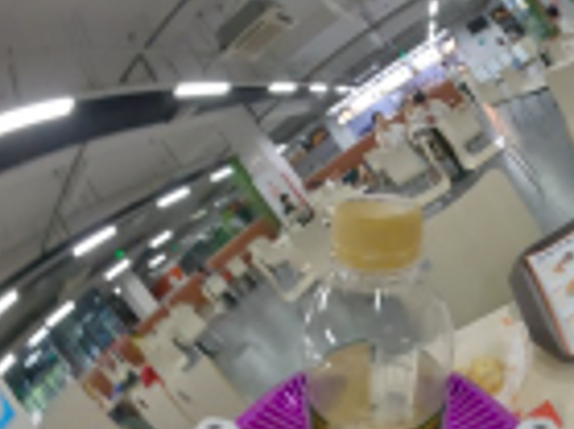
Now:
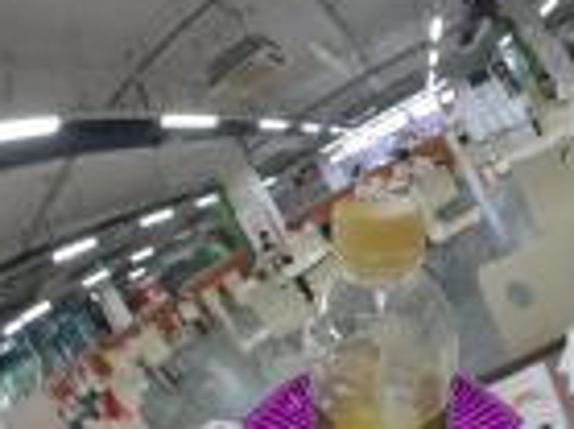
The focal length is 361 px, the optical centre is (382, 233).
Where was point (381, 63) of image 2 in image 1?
[382, 18]
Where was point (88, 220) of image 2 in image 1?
[104, 210]
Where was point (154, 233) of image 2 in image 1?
[172, 214]
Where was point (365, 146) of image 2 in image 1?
[370, 104]
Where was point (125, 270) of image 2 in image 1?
[146, 258]
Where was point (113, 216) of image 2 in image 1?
[129, 202]
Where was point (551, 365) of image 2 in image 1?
out of view
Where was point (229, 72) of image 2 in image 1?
[238, 36]
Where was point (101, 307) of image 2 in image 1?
[125, 299]
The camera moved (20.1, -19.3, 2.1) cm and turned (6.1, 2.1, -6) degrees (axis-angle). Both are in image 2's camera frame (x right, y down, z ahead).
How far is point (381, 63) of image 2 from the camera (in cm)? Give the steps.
Match in image 1: (382, 18)
Lens distortion: too large to triangulate
Estimated depth ≈ 695.9 cm
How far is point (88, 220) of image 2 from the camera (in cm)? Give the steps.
Match in image 1: (104, 210)
Lens distortion: too large to triangulate
Estimated depth ≈ 489.4 cm
